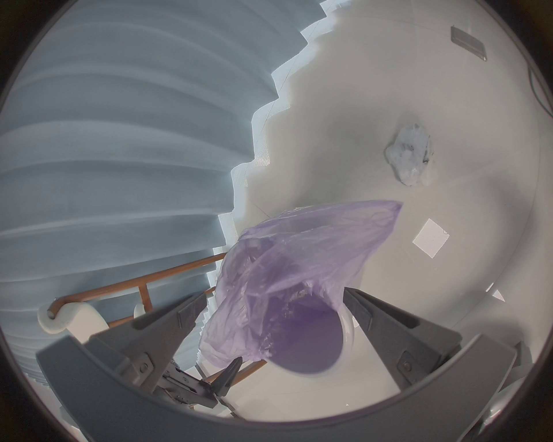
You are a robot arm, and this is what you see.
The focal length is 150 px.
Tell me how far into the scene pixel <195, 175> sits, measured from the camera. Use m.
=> approximately 0.449 metres
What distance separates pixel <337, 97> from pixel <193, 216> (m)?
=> approximately 0.629 metres
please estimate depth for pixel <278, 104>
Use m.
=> approximately 0.439 metres
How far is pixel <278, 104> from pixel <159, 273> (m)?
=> approximately 0.712 metres
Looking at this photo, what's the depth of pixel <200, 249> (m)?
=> approximately 0.554 metres
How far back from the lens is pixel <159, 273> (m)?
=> approximately 0.413 metres
